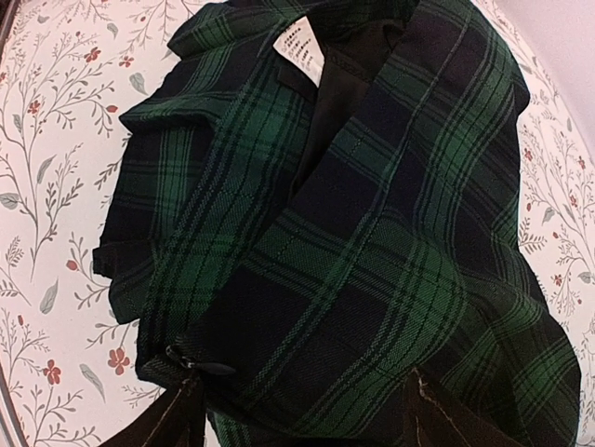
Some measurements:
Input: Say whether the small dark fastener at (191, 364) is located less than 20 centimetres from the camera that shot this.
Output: yes
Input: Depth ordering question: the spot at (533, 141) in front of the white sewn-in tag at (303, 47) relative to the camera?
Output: no
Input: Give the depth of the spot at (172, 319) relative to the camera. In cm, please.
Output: Close to 12.2 centimetres.
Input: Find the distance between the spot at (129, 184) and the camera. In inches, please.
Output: The depth is 8.3 inches.
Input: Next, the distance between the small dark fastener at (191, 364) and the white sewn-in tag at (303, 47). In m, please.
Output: About 0.177 metres, straight-line.
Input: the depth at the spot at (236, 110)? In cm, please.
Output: That's 14.2 centimetres.
